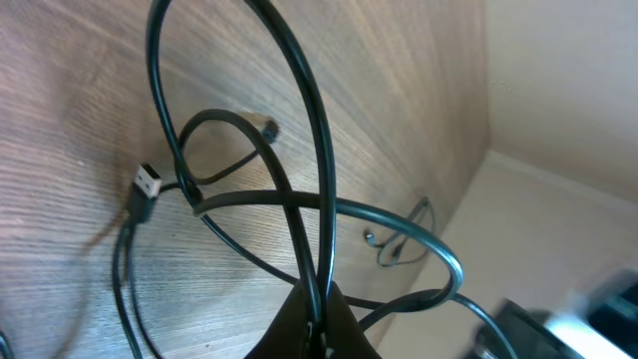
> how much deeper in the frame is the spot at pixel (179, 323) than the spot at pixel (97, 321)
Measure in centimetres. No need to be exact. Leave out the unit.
5
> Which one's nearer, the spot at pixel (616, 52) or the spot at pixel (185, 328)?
spot at pixel (185, 328)
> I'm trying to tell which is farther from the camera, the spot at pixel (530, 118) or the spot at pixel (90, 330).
spot at pixel (530, 118)
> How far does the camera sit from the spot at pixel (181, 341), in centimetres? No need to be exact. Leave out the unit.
25
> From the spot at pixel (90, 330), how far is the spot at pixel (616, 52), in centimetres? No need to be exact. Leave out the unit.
59
